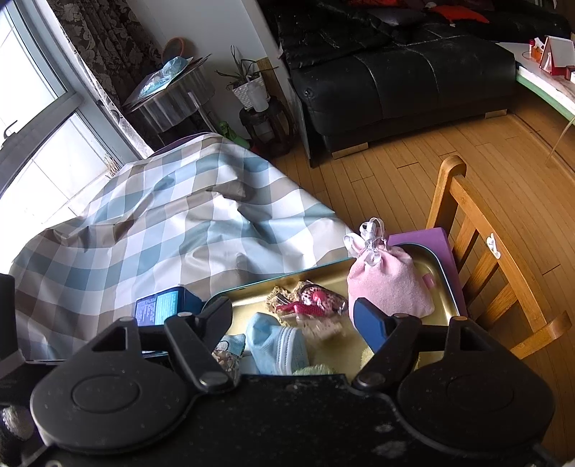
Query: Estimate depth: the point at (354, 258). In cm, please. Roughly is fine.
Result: 30cm
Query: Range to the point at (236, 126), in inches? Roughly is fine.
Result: 46in
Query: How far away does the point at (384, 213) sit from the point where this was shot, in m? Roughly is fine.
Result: 0.85m
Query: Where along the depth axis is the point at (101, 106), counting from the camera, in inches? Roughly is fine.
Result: 39in
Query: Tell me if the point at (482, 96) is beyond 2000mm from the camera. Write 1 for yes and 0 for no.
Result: 0
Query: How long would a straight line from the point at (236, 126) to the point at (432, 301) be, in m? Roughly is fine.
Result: 1.17m
